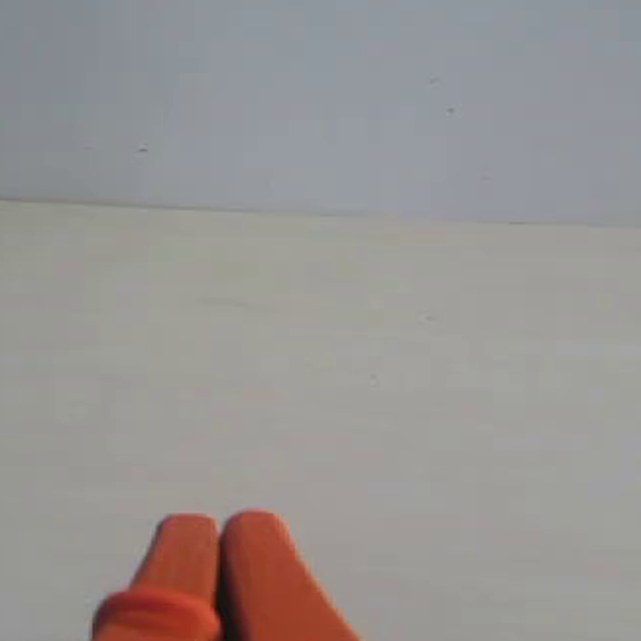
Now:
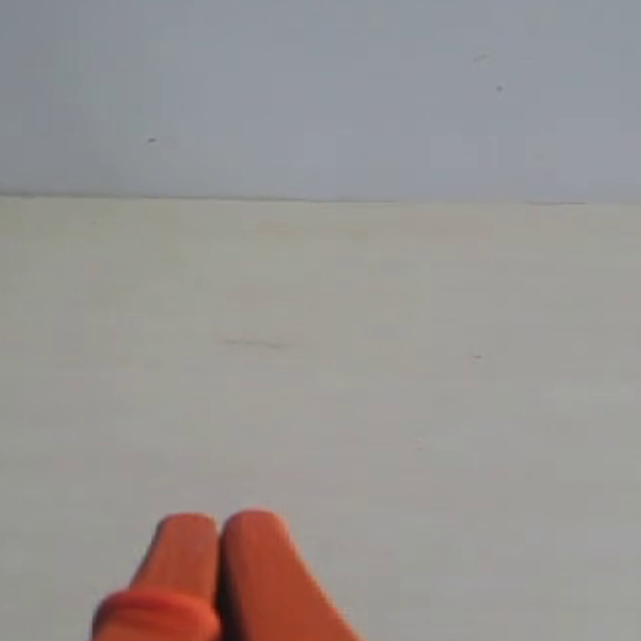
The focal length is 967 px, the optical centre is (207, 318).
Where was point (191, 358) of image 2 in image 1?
[166, 310]
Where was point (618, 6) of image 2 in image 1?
[545, 34]
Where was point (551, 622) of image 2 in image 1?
[486, 493]
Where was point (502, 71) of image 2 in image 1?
[449, 91]
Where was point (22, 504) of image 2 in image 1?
[2, 401]
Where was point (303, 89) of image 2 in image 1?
[277, 102]
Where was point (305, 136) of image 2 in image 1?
[277, 148]
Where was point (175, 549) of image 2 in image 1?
on the gripper
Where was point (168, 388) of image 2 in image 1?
[143, 329]
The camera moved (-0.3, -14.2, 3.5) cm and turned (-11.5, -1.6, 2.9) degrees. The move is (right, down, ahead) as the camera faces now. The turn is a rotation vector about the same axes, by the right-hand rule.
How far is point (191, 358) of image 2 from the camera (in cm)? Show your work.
In image 1: (166, 310)
Lens distortion: small
With the camera's turn undone = (166, 310) rotated by (11.5, 1.6, -2.9) degrees = (187, 115)
Disparity in y = 115 - 358 = -243 px
Pixels from centre = 115 - 318 = -203 px
Depth = (focal length · move down - pixels from centre · move ahead) / disparity = (967 · (-14.2) - (-203) · 3.5) / (-243) = (-13731.4 - (-710.5)) / (-243) = -13020.9 / (-243) = 53.6 cm
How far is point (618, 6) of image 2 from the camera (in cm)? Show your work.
In image 1: (545, 34)
Lens distortion: small
With the camera's turn undone = (545, 34) rotated by (11.5, 1.6, -2.9) degrees = (585, -218)
Disparity in y = -218 - 6 = -224 px
Pixels from centre = -218 - 318 = -536 px
Depth = (focal length · move down - pixels from centre · move ahead) / disparity = (967 · (-14.2) - (-536) · 3.5) / (-224) = (-13731.4 - (-1876)) / (-224) = -11855.4 / (-224) = 52.9 cm
